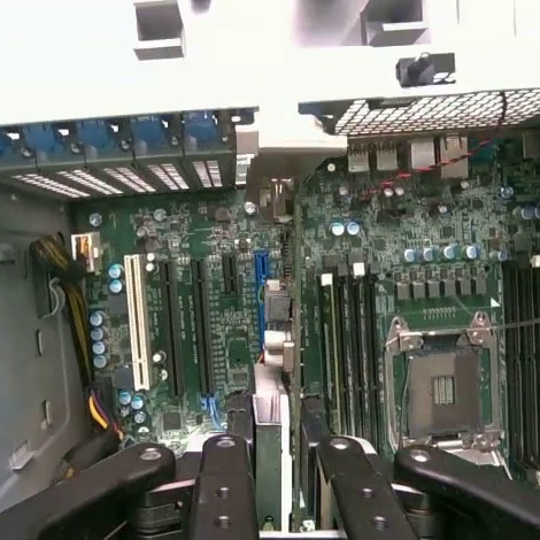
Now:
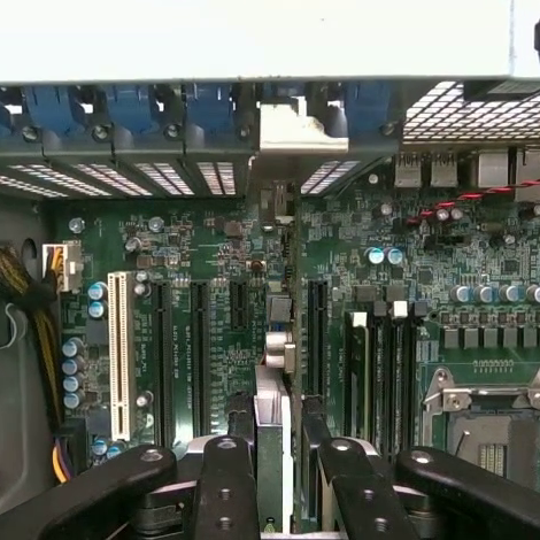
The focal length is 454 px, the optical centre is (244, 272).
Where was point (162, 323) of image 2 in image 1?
[169, 294]
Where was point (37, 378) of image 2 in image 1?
[71, 344]
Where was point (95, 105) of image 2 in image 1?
[120, 126]
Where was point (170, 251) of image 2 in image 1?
[172, 235]
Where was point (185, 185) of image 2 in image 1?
[182, 181]
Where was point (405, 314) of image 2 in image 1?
[362, 273]
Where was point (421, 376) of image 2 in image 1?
[381, 324]
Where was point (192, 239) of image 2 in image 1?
[189, 225]
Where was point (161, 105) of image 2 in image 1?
[166, 123]
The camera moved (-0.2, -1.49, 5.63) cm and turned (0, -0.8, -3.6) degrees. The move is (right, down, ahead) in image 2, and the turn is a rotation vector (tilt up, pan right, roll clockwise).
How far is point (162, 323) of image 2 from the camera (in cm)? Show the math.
Same point in image 1: (169, 294)
Lens distortion: small
Without the rotation = (169, 294) rotated by (0, 0.8, 3.6) degrees = (174, 289)
Disparity in y = 289 − 323 = -34 px
Pixels from centre = 289 − 272 = 17 px
Depth = (focal length × move down − pixels from centre × move ahead) ÷ disparity = (454 × (-1.49) − 17 × 5.63) ÷ (-34) = (-676.46 − 95.71) ÷ (-34) = -772.17 ÷ (-34) = 22.7 cm
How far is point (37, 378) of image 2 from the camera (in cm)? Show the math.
Same point in image 1: (71, 344)
Lens distortion: small
Without the rotation = (71, 344) rotated by (0, 0.8, 3.6) degrees = (74, 333)
Disparity in y = 333 − 378 = -45 px
Pixels from centre = 333 − 272 = 61 px
Depth = (focal length × move down − pixels from centre × move ahead) ÷ disparity = (454 × (-1.49) − 61 × 5.63) ÷ (-45) = (-676.46 − 343.43) ÷ (-45) = -1019.89 ÷ (-45) = 22.7 cm
